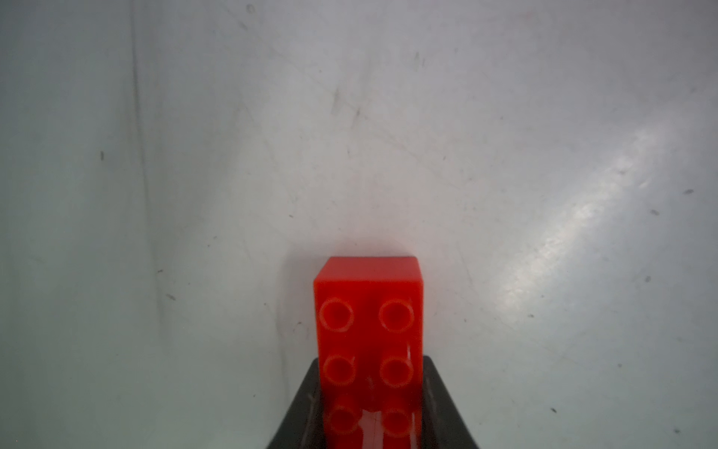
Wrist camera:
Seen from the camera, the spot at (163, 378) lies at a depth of 10 centimetres.
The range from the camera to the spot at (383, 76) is 7 centimetres.
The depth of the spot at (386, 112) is 8 centimetres.
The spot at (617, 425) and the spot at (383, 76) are 14 centimetres apart.
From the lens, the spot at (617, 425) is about 9 centimetres away.
